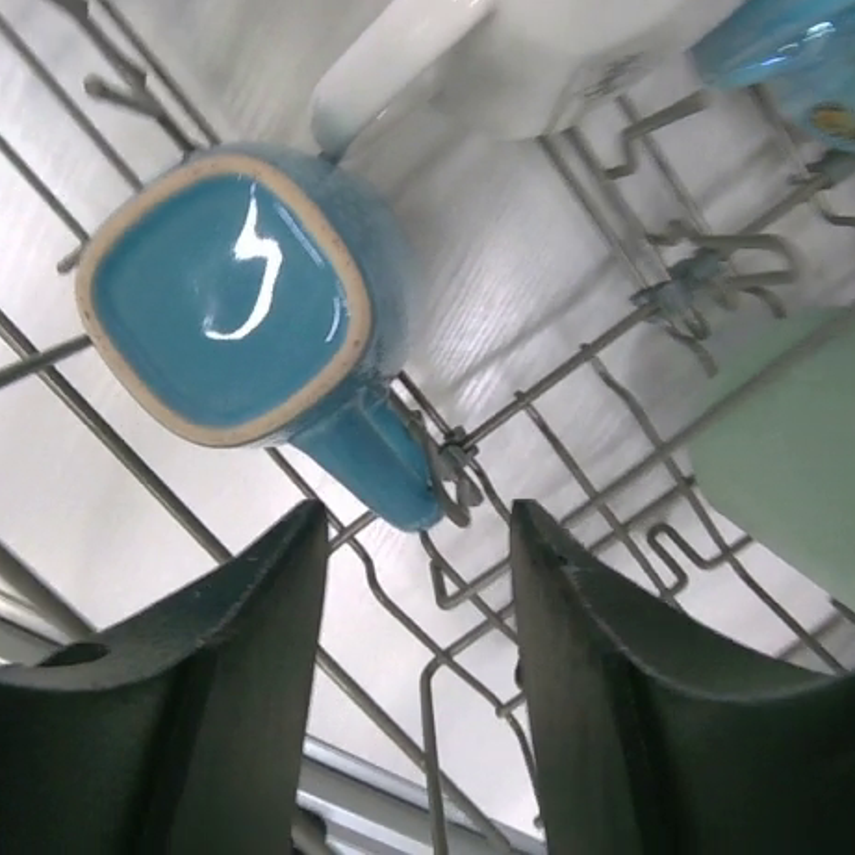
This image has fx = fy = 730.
| the light blue cup at (x=247, y=288) lateral position vs fingertips | 3.3 cm left |
| fingertip plane to the light blue cup at (x=247, y=288) | 3.1 cm |
| the white cup at (x=529, y=43) left/right of gripper | right |
| the white cup at (x=529, y=43) depth estimate | 15.3 cm |
